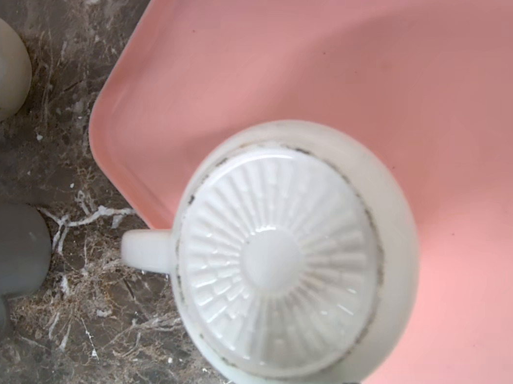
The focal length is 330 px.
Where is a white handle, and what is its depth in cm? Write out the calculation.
Location: (144, 247)
Endpoints: (147, 270), (148, 230)
Size in the image = √((148 − 147)² + (270 − 230)²) = 40 px
Physical size ≈ 1.6 cm
Depth = focal length × physical size ÷ size in the image = 330 × 1.6 ÷ 40 = 13.2 cm
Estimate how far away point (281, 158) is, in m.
0.105
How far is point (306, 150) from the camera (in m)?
0.103
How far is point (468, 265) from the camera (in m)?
0.165
